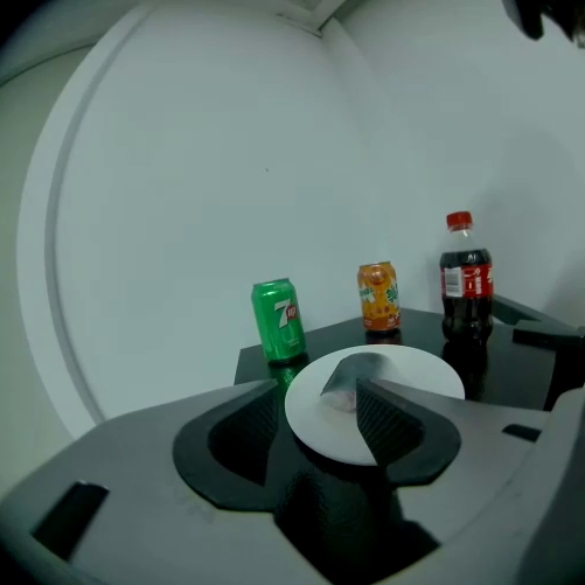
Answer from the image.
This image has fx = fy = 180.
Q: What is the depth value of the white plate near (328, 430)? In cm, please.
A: 11.1 cm.
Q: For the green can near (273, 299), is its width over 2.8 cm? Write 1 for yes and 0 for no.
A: 1
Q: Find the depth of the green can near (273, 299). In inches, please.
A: 9.0 in.
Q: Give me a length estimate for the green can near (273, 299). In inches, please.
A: 4.4 in.
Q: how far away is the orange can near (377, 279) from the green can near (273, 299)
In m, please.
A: 0.159 m.
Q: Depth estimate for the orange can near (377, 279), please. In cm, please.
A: 26.6 cm.
